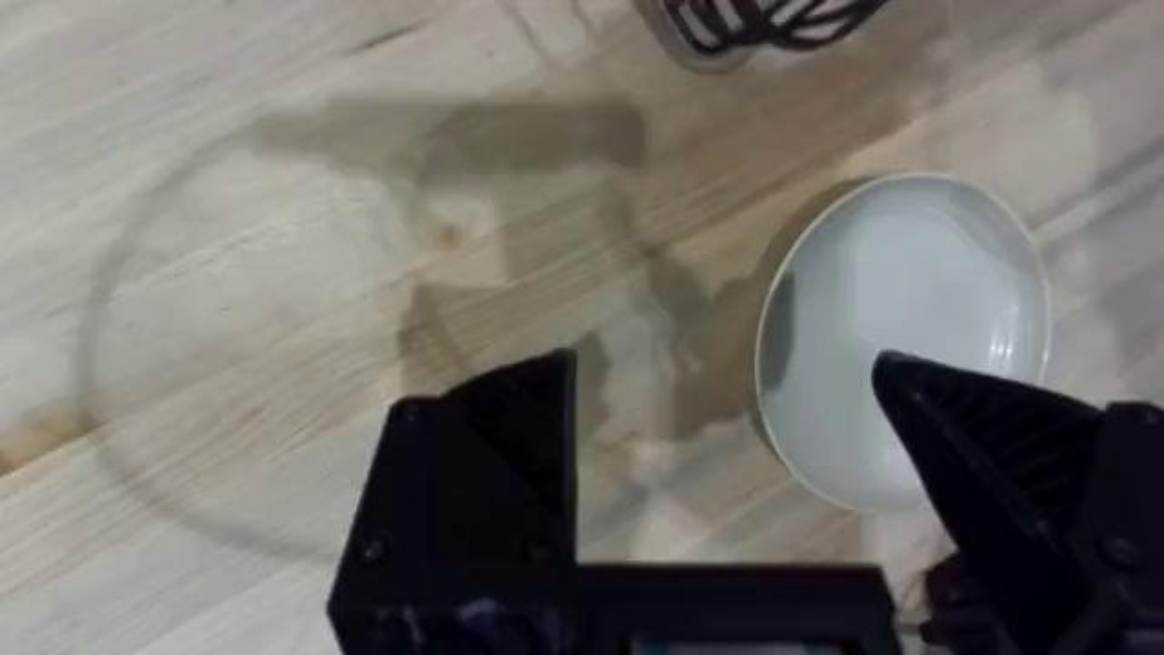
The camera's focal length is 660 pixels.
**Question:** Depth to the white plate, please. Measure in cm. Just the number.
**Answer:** 35.5

